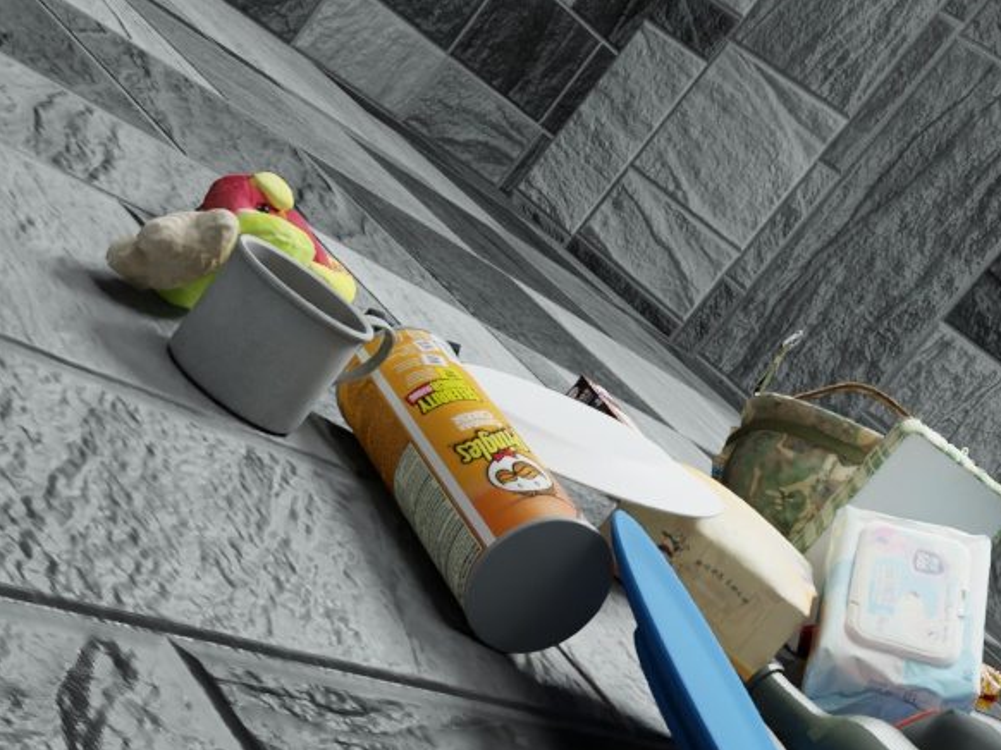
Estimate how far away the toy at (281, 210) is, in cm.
108.8
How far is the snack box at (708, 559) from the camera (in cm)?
112.3
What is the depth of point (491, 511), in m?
0.782
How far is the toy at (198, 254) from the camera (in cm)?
84.9
